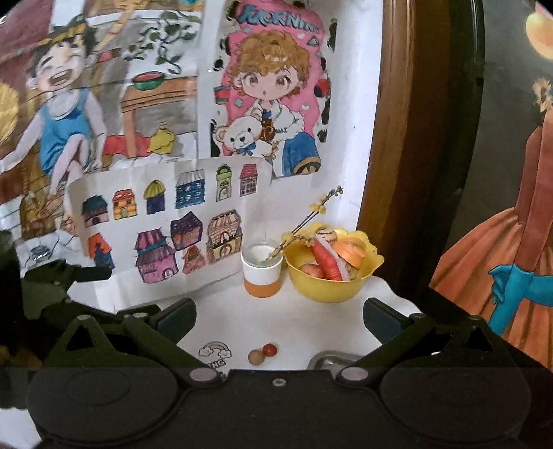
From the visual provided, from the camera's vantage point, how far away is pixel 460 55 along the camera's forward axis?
15.64 inches

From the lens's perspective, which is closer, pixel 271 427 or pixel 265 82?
pixel 271 427

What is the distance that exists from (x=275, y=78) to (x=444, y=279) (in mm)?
697

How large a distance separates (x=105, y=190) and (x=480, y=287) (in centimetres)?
88.3

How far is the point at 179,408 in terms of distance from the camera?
0.138 feet

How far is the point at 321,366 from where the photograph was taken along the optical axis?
39.4cm

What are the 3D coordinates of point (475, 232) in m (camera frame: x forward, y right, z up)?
(0.537, 0.517, 0.016)

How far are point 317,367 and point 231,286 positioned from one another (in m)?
0.26

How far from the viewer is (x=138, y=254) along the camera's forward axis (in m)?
0.40

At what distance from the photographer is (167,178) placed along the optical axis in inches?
14.45

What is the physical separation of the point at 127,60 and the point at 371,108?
1.569 feet

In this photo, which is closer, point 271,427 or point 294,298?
point 271,427

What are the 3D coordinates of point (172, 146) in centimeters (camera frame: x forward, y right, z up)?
(35.7, -16.4, 14.2)

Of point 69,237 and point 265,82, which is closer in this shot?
point 69,237

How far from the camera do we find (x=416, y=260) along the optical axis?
72.1 cm

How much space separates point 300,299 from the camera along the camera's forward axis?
536 millimetres

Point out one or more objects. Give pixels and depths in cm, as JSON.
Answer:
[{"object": "glossy yellow plastic bowl", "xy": [328, 286], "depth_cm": 46.5}]

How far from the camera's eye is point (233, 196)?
0.46 meters
